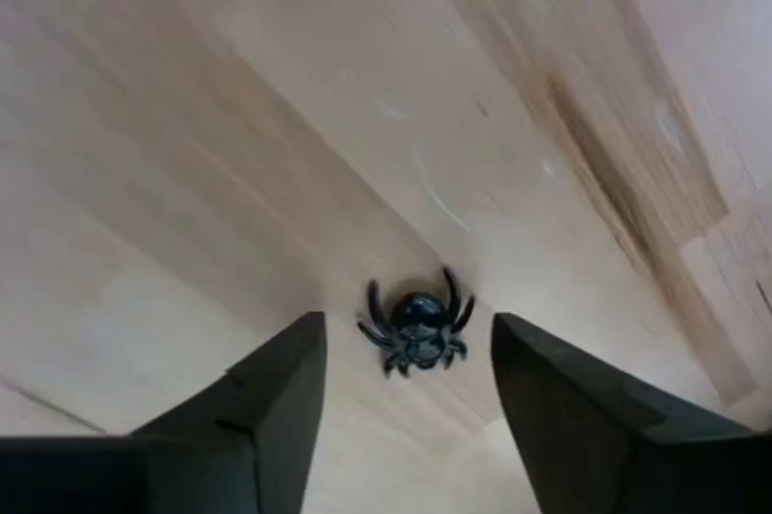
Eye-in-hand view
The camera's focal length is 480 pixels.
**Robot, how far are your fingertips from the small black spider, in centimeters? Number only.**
0.9

